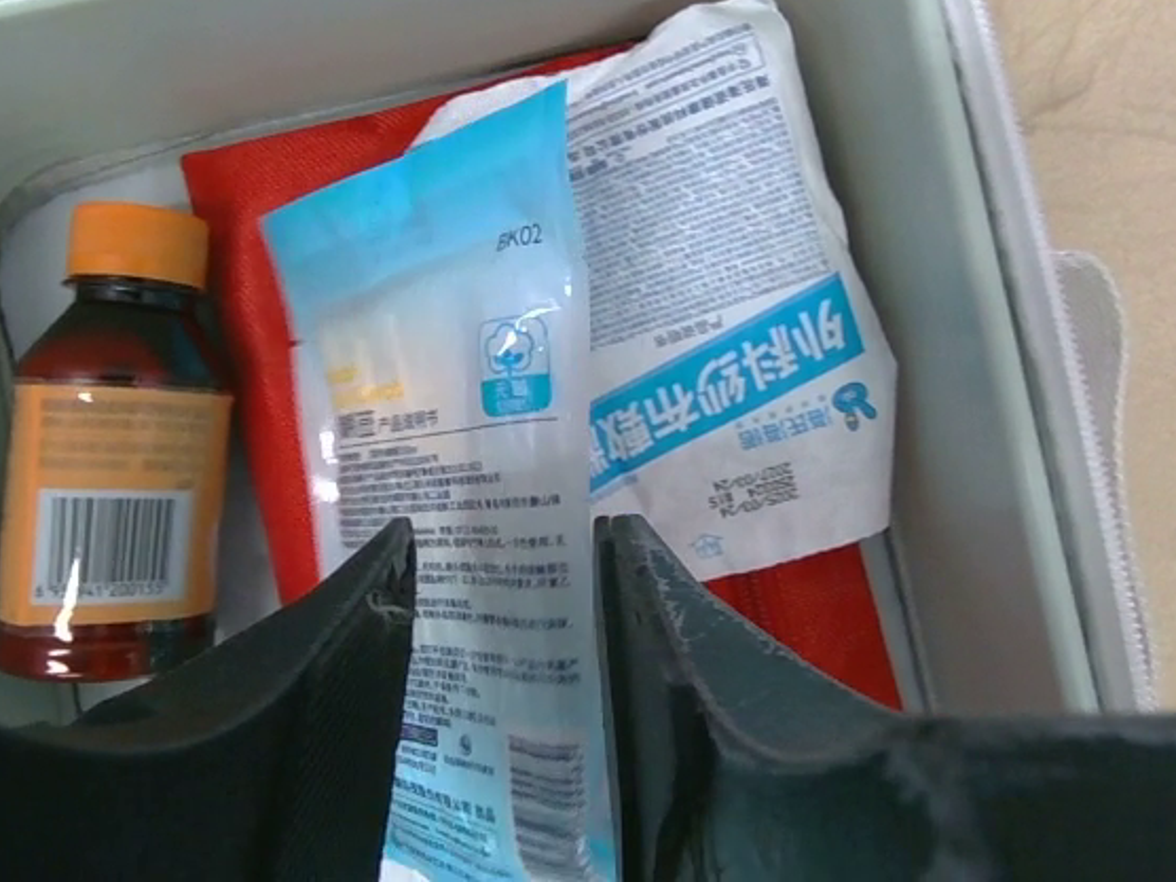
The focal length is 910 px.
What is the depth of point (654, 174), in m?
0.184
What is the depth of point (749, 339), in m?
0.185
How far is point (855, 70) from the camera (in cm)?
17.4
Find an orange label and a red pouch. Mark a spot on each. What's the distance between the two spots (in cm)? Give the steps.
Orange label: at (117, 453), depth ≈ 18.2 cm
Red pouch: at (802, 597), depth ≈ 19.9 cm
Gap in the image plane ≈ 14.6 cm
Depth gap = 19.9 - 18.2 = 1.7 cm
Distance = √(gap in the image plane² + depth gap²) = √(14.6² + 1.7²) = 14.7 cm
